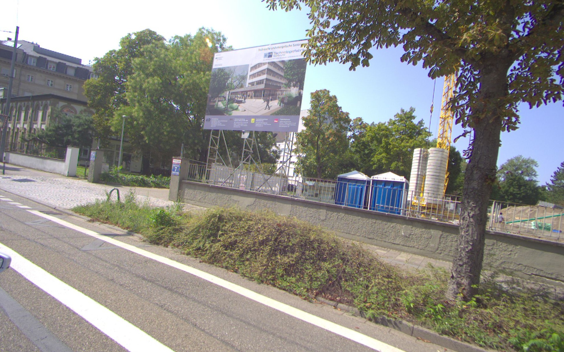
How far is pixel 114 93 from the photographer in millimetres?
29923

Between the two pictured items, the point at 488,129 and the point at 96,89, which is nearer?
the point at 488,129

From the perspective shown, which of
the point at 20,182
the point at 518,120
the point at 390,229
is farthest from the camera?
the point at 20,182

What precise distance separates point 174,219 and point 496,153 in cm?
627

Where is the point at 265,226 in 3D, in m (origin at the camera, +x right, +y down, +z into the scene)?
(-0.35, 0.81, 5.68)

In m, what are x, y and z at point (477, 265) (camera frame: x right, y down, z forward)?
(2.72, 1.11, 4.07)

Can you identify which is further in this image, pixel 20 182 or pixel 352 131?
pixel 352 131

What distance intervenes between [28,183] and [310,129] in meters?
31.7

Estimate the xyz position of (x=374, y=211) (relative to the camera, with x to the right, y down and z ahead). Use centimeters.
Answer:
(276, 81, 878)

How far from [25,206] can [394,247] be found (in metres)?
10.7

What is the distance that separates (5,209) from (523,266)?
12.9 meters

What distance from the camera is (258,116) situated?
12.0 meters

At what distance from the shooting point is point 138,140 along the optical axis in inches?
1085

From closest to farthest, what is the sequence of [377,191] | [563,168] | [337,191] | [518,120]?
1. [518,120]
2. [377,191]
3. [337,191]
4. [563,168]

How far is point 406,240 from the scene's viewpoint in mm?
8293

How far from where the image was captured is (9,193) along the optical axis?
34.0 feet

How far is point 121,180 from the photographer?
57.8ft

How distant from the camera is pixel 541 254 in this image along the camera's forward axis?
22.2ft

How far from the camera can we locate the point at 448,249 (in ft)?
25.4

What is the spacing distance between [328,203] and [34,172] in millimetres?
19287

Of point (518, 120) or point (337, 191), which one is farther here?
point (337, 191)

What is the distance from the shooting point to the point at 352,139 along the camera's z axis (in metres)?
40.4

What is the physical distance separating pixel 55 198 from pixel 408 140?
30.4 meters
